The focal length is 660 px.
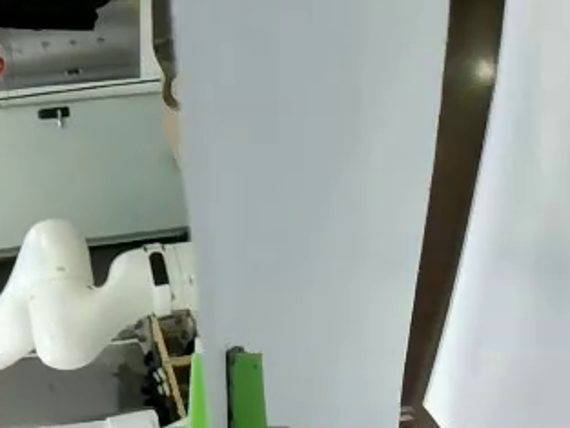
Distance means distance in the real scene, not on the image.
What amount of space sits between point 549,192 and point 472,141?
5.0 centimetres

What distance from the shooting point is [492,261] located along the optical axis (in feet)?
0.938

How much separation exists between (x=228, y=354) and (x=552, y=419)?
0.183 meters

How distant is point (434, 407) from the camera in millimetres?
347

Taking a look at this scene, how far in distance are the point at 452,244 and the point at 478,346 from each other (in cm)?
5.1

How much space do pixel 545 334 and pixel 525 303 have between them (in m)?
0.017

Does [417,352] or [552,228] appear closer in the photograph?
[552,228]

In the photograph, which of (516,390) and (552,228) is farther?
(516,390)

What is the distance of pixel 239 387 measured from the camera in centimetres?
12.5

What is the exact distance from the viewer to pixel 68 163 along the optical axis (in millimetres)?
4884

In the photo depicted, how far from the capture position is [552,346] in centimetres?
25.1

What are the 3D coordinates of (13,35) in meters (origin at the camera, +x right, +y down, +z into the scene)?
(-1.895, -1.256, 4.237)

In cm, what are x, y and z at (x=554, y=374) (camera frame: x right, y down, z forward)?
(11.1, 6.6, 25.1)

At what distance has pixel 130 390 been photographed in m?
4.378

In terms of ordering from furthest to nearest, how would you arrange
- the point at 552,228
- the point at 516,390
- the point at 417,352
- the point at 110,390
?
the point at 110,390 → the point at 417,352 → the point at 516,390 → the point at 552,228

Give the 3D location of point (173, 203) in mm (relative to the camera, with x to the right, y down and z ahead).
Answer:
(-908, -87, 5346)

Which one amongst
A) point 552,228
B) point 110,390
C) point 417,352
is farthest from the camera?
point 110,390

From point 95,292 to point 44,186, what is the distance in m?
4.246

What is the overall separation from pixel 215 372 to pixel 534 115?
179mm

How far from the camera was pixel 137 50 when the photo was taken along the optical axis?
464.4cm

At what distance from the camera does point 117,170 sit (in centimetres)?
503.1

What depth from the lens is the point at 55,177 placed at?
193.30 inches
